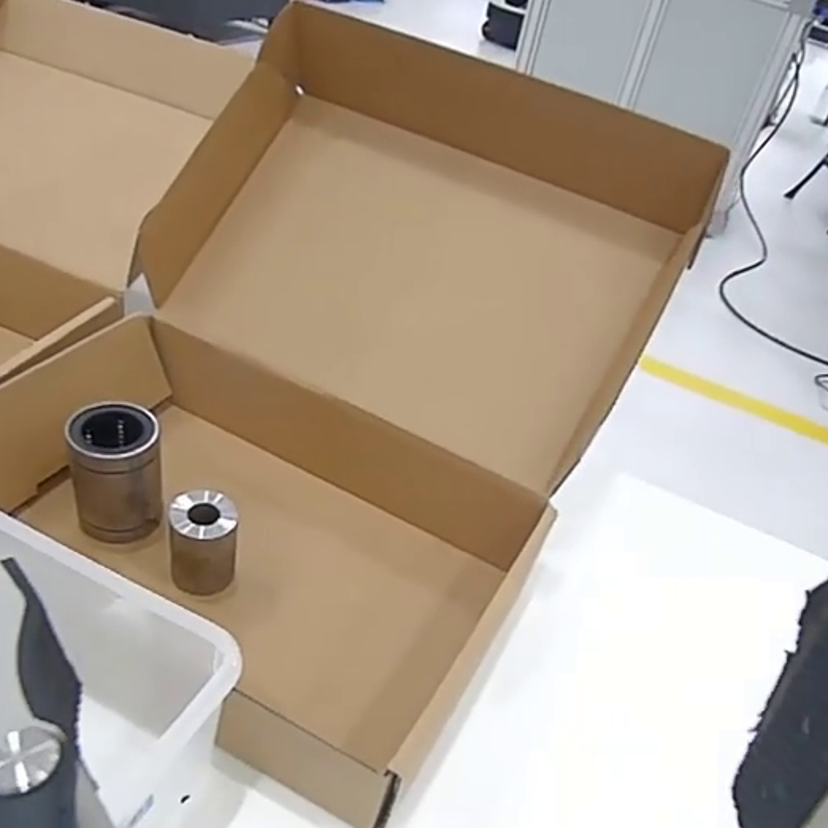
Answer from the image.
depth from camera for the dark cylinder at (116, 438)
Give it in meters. roughly 0.449 m
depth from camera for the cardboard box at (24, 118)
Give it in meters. roughly 0.622 m
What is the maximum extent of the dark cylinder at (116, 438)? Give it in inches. roughly 3.2 in
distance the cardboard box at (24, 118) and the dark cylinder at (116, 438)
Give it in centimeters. roughly 37.4 cm
